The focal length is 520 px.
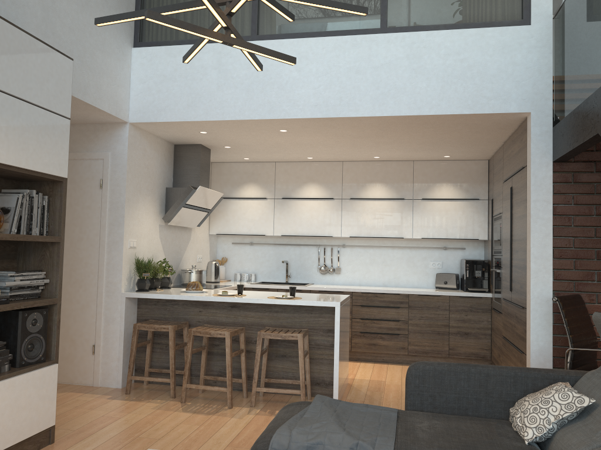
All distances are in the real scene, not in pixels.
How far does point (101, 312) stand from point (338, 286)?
2.74 metres

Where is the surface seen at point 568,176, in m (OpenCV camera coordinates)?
(2.06, -0.38, 4.01)

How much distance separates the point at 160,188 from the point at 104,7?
180 centimetres

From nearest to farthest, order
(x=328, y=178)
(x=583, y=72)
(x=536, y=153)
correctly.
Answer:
(x=583, y=72) < (x=536, y=153) < (x=328, y=178)

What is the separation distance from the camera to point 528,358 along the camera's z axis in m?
4.05

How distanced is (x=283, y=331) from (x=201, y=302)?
90cm

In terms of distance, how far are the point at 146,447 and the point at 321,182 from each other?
3.96m

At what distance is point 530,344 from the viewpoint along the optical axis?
3998 mm

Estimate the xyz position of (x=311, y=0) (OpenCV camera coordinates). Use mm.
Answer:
(41, -841, 1949)

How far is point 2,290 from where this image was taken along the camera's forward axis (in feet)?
9.90

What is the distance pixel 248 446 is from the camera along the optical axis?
3331mm

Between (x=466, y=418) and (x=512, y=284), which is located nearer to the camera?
(x=466, y=418)

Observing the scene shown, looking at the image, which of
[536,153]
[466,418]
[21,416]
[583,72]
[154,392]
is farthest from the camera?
[154,392]

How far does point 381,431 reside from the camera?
2429mm

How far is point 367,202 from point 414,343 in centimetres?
175

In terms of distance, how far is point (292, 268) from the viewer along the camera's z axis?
22.4ft

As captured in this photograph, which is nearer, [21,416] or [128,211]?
[21,416]

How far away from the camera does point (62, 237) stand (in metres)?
3.36

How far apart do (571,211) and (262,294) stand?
106 inches

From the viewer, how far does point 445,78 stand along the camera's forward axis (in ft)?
13.9

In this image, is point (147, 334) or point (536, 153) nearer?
point (536, 153)

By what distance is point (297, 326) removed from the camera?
4.58 m

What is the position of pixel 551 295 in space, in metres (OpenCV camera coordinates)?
(1.92, 0.54, 3.98)
